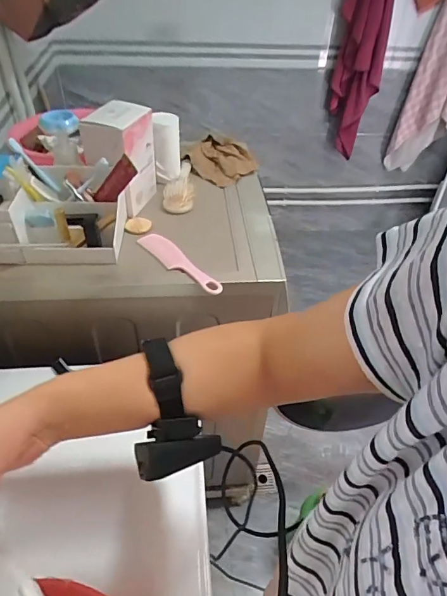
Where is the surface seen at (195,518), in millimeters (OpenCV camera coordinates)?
(-37, 288, 549)

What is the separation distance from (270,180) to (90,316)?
1.36 m

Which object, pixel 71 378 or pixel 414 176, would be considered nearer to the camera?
pixel 71 378

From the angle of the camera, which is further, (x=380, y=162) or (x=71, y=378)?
(x=380, y=162)

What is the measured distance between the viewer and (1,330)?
772 mm

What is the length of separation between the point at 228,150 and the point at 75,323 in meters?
0.53

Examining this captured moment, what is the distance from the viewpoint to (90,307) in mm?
752

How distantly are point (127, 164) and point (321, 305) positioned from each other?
0.47 meters

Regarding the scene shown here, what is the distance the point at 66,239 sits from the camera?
0.76m

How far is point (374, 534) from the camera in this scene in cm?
24.0

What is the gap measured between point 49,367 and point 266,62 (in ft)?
4.02

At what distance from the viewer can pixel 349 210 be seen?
84.75 inches

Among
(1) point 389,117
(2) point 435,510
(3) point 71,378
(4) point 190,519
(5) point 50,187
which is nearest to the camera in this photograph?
(2) point 435,510

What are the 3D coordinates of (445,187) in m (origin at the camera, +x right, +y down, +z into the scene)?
(1.098, -0.547, 2.081)

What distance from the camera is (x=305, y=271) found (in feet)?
6.99

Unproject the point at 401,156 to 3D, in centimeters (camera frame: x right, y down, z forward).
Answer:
(82.0, -65.3, 194.1)

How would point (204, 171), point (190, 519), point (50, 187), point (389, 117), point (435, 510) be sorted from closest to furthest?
point (435, 510)
point (190, 519)
point (50, 187)
point (204, 171)
point (389, 117)

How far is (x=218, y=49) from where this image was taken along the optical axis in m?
1.37

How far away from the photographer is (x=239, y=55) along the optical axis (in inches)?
55.72

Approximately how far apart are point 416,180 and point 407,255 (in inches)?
80.78

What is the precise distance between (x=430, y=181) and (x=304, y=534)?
2.15 metres

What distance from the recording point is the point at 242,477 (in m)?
1.34

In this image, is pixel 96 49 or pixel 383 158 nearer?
pixel 96 49
